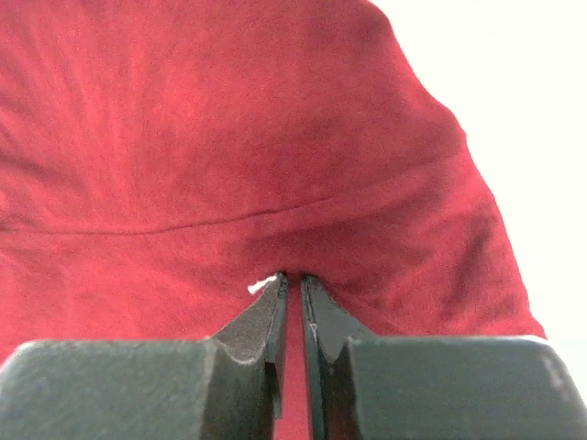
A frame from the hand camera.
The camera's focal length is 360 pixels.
By what amount is the maroon cloth @ (228, 137) deeper than pixel (438, 40)?
[1] 3 mm
[2] 6 mm
[3] 13 mm
[4] 24 mm
Answer: [4] 24 mm
By what amount is pixel (117, 150) deeper than pixel (423, 16)?
[1] 75 mm
[2] 24 mm
[3] 43 mm
[4] 14 mm
Answer: [3] 43 mm
Checking: how far is pixel (248, 59) from my camera right now?
[1] 173 mm
[2] 87 mm
[3] 122 mm
Answer: [3] 122 mm
How much distance lies between the maroon cloth @ (228, 137) and pixel (294, 49), point to point?
[1] 74 mm
[2] 281 mm
[3] 38 mm
[4] 144 mm
Answer: [3] 38 mm
Tell me the distance from the viewpoint to pixel (310, 167).
[1] 61 mm
[2] 127 mm
Answer: [2] 127 mm
Camera distance of pixel (470, 82)?
[1] 109 mm
[2] 183 mm
Answer: [1] 109 mm
How far is pixel (294, 49) from where the picture was taken?
[1] 171 mm
[2] 117 mm
[3] 81 mm
[4] 55 mm
Answer: [2] 117 mm
